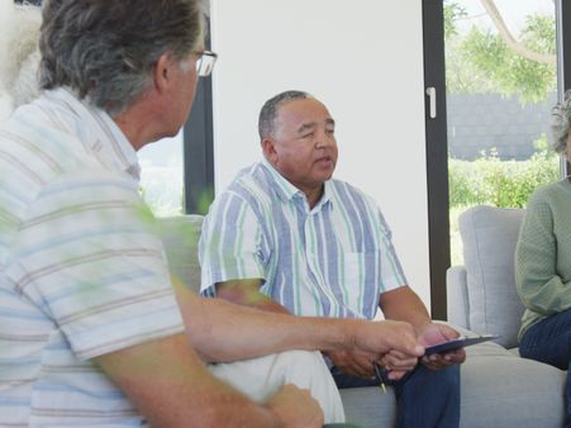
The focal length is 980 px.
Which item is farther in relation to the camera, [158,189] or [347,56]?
[347,56]

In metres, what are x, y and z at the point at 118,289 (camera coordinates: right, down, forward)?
(-0.13, 0.06, 0.76)

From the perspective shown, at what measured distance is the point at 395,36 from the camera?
511cm

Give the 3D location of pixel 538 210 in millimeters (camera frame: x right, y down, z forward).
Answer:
(749, -9, 2870)

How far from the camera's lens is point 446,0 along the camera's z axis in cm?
531

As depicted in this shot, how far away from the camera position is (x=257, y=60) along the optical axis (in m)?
4.97

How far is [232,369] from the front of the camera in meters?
1.26

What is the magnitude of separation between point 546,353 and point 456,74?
2930 mm

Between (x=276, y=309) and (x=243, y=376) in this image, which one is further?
(x=276, y=309)

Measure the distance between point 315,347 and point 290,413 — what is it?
28 centimetres

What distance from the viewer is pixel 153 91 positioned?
1.01 meters

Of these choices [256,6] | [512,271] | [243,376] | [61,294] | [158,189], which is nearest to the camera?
[158,189]

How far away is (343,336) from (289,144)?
102 cm

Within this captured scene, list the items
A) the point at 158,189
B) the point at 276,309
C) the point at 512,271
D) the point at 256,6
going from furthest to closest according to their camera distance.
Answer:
the point at 256,6 → the point at 512,271 → the point at 276,309 → the point at 158,189

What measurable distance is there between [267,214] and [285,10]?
2874mm

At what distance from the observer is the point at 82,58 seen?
3.18ft

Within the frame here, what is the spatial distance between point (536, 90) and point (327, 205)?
341 cm

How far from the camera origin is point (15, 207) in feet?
1.95

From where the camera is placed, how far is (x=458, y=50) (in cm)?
535

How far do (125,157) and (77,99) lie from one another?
76 millimetres

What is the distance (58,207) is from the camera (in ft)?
2.51

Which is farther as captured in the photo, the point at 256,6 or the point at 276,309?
the point at 256,6

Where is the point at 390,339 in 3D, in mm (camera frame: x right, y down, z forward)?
(169, 203, 1568)
